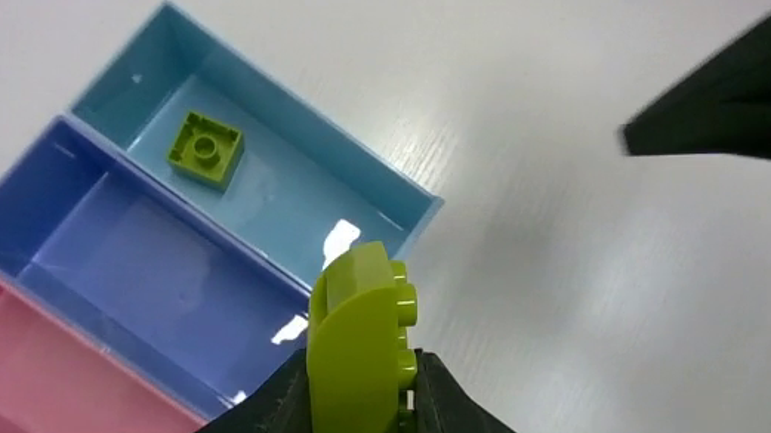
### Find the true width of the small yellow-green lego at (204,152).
A grasp on the small yellow-green lego at (204,152) requires a jaw opening of about 4 centimetres.

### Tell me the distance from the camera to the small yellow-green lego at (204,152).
The distance between the lens and the small yellow-green lego at (204,152) is 33 centimetres.

